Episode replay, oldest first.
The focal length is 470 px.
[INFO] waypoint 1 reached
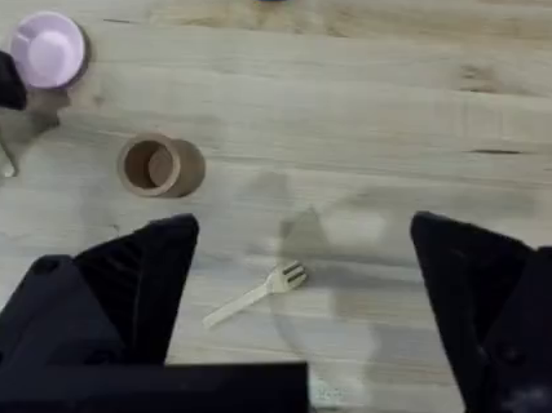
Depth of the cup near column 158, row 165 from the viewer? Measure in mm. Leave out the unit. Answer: 465
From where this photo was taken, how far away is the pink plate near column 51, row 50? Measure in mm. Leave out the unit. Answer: 491
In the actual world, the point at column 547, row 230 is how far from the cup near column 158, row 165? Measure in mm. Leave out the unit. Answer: 384
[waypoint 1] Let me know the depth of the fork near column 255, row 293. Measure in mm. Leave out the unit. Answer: 472
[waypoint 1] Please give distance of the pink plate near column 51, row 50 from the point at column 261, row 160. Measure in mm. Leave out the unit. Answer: 244
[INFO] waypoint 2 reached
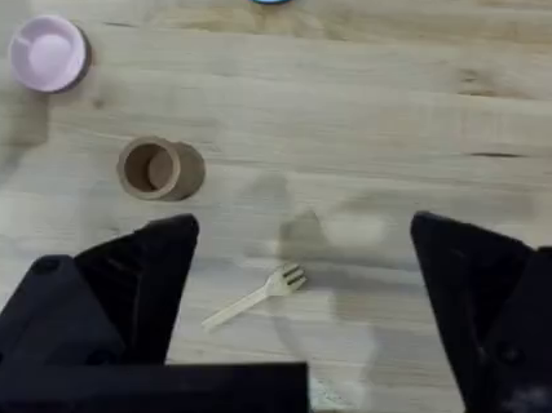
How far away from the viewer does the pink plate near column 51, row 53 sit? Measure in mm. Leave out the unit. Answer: 493
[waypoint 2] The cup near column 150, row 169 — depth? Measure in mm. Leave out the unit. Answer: 466
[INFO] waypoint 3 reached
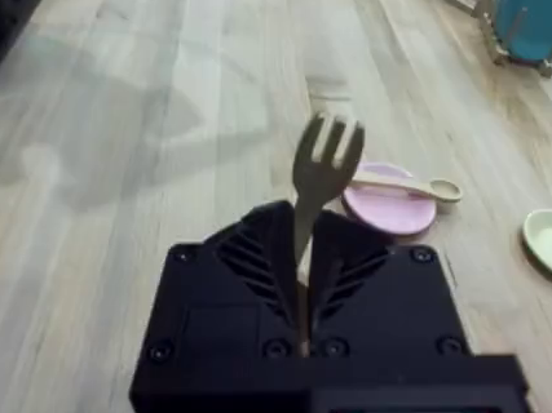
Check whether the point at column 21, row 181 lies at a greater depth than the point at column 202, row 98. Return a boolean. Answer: false
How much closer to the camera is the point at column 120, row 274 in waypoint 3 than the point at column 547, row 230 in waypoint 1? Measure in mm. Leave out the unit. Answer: 138
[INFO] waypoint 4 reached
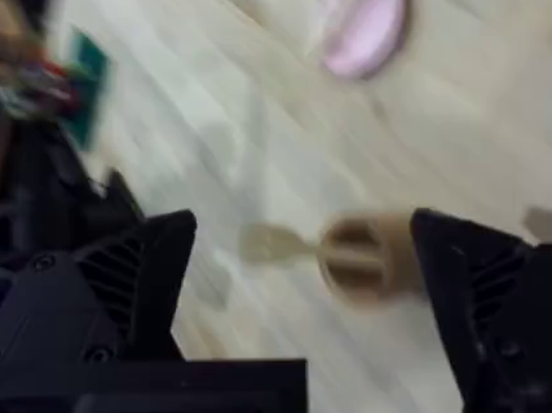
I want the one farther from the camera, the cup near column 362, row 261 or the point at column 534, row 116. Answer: cup near column 362, row 261
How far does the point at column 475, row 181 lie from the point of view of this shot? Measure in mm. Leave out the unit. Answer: 275
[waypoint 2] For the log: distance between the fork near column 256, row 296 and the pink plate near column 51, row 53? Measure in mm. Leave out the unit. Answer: 326
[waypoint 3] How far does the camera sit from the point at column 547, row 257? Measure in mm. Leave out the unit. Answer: 378
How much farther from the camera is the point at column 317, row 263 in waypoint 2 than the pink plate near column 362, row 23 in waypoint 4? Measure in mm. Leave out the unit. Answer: 140
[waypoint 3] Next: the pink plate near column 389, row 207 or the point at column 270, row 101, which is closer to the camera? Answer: pink plate near column 389, row 207
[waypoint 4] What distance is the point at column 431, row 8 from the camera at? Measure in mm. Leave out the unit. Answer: 293
